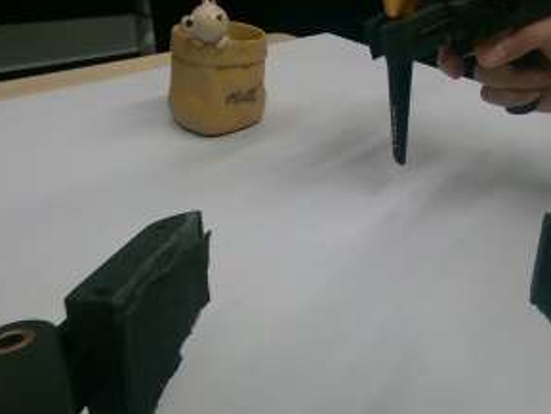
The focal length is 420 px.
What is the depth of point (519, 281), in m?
0.262
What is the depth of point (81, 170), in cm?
29.1
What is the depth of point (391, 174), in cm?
34.6
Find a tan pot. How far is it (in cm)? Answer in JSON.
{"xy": [216, 82], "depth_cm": 32.7}
